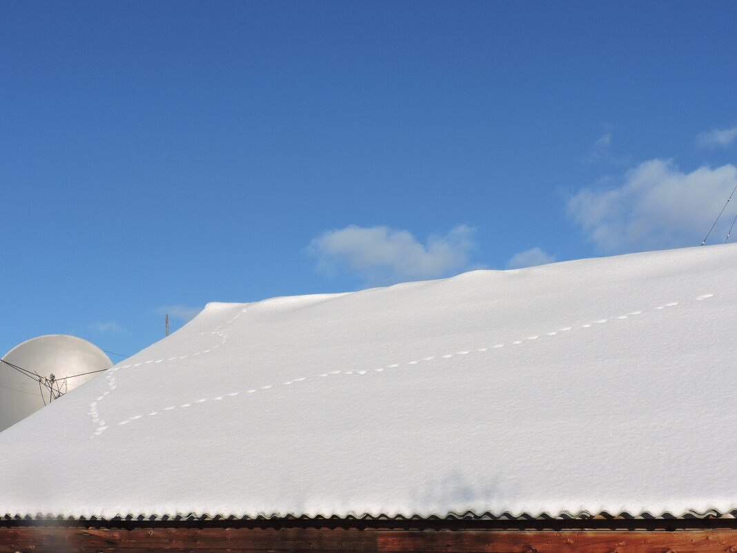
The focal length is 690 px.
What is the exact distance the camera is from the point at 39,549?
579cm

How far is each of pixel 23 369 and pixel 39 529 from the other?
47.5ft

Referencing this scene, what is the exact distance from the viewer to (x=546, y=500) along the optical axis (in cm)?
421

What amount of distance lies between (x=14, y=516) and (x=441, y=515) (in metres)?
3.59

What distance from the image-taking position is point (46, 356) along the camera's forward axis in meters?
19.2

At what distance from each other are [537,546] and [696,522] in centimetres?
97

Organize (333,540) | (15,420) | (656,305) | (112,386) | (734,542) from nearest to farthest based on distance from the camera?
(734,542)
(333,540)
(656,305)
(112,386)
(15,420)

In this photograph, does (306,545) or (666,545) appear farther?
(306,545)

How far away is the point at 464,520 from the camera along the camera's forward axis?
4.46m

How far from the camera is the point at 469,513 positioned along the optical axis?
437 centimetres

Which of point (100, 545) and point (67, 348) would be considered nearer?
point (100, 545)

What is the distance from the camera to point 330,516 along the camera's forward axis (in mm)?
4688

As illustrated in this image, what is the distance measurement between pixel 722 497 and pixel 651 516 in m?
0.39

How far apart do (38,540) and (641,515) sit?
4.77 m

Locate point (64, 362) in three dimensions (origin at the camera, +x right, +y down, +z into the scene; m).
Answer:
(-8.52, 2.42, 19.44)

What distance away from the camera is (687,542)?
4168 millimetres

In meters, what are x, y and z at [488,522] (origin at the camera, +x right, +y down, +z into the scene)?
(0.80, 1.63, 4.58)

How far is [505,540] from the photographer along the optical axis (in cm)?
453

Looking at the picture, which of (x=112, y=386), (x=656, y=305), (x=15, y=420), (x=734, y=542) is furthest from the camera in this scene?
(x=15, y=420)

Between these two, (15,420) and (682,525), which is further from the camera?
(15,420)

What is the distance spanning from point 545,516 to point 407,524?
1.01 m

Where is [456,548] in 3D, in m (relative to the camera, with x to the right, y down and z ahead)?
(0.59, 1.82, 4.63)

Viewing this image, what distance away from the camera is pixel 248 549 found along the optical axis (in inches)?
204
